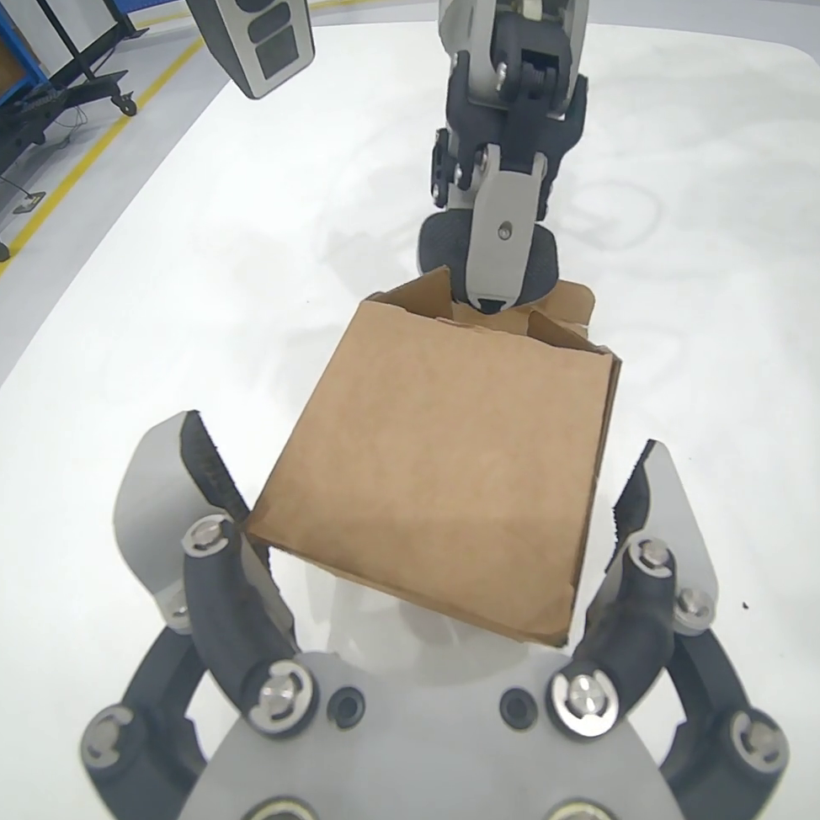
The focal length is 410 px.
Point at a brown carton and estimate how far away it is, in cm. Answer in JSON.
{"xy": [444, 479], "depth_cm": 9.8}
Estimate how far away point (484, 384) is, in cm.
11.0
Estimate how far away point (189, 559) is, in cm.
7.6
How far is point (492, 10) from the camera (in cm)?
12.0
